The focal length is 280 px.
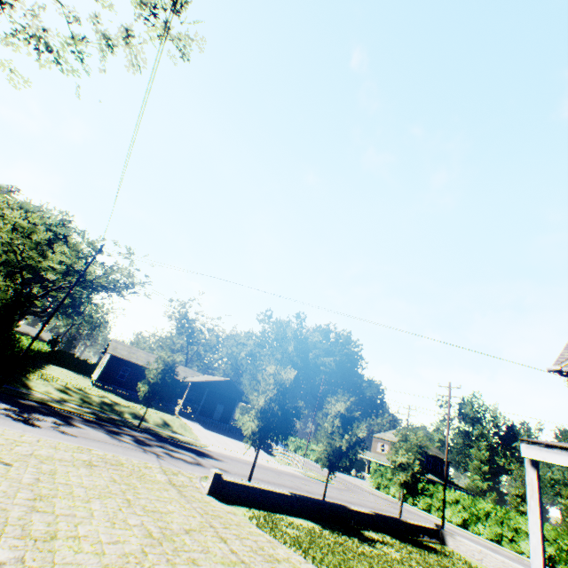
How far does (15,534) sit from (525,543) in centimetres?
4230

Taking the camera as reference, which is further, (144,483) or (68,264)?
(68,264)

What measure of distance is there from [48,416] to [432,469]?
60238mm

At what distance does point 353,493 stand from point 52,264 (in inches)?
1489

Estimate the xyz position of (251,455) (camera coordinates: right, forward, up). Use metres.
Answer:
(-3.47, 30.42, -18.40)

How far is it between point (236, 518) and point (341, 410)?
12.5 m

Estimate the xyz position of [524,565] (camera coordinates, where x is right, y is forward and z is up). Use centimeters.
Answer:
(1951, 2300, -2282)

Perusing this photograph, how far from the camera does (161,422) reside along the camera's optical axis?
94.4 ft

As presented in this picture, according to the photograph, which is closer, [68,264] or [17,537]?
[17,537]

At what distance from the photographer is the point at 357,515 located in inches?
658

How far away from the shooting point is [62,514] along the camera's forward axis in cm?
592

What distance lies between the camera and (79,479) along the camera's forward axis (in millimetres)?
8852

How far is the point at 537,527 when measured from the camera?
19.1ft

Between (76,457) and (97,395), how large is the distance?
68.6 ft

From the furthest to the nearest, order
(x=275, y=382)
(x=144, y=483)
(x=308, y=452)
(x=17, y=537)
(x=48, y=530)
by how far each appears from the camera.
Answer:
1. (x=308, y=452)
2. (x=275, y=382)
3. (x=144, y=483)
4. (x=48, y=530)
5. (x=17, y=537)

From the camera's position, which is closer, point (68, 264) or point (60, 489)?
point (60, 489)

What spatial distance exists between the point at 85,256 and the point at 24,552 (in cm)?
2553

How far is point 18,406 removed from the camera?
1609 cm

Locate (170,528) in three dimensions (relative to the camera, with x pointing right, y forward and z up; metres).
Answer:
(-2.78, 6.98, -6.01)

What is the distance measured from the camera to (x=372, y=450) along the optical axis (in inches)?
2274

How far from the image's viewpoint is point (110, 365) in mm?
37344

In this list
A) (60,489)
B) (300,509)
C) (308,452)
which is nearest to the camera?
(60,489)

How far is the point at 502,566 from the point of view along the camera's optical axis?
17484 millimetres
